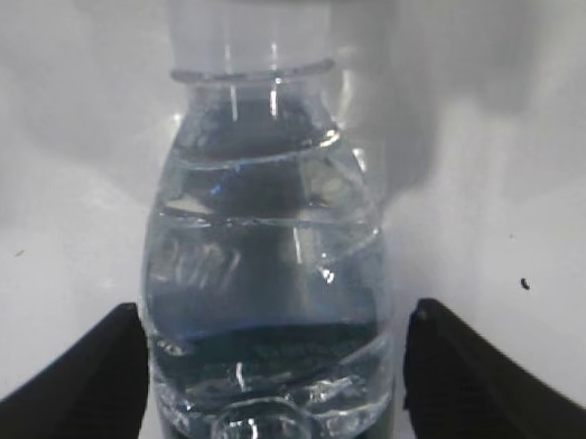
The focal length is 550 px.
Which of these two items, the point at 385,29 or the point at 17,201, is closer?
the point at 385,29

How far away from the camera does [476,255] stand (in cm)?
15.6

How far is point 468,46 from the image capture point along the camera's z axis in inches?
5.20

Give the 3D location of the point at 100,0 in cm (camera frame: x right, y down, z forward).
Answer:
(-4.9, -5.6, 13.7)

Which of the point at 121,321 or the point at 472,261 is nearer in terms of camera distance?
the point at 121,321

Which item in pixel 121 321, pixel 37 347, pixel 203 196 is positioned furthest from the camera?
pixel 37 347

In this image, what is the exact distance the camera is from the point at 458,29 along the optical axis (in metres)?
0.131

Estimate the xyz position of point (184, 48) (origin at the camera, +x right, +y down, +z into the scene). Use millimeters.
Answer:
(-28, -44, 140)

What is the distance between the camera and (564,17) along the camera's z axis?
12.7cm

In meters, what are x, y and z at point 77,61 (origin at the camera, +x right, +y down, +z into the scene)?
(-0.057, -0.042, 0.145)

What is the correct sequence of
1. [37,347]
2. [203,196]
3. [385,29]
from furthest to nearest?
1. [37,347]
2. [203,196]
3. [385,29]

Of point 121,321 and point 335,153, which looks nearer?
point 121,321

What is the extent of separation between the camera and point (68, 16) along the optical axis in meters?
0.140

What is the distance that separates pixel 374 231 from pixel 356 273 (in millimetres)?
13

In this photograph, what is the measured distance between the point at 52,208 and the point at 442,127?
11.6cm

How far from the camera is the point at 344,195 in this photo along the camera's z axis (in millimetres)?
150

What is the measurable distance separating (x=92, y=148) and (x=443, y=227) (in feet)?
0.332

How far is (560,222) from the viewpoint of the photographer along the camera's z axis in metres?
0.149

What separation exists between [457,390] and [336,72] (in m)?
0.082

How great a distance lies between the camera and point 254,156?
14.7cm

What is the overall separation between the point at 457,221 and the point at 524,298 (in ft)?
0.102

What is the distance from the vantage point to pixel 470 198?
149 mm

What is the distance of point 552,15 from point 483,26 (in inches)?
0.59
